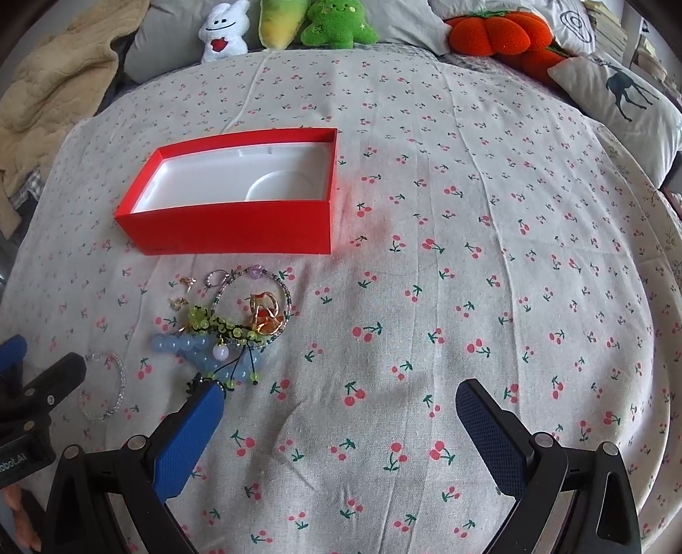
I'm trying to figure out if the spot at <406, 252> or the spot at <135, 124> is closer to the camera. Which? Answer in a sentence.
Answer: When the spot at <406, 252> and the spot at <135, 124> are compared by distance to the camera, the closer is the spot at <406, 252>.
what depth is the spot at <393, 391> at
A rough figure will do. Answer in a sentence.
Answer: The estimated depth of the spot at <393, 391> from the camera is 6in.
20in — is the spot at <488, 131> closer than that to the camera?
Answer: yes
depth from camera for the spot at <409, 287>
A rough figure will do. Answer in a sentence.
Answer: The spot at <409, 287> appears at a camera distance of 8in.
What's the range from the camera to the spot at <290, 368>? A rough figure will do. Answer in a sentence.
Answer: The camera sees the spot at <290, 368> at a depth of 7in.
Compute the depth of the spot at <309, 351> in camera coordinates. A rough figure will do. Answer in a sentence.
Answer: From where the picture was taken, the spot at <309, 351> is about 7in away.
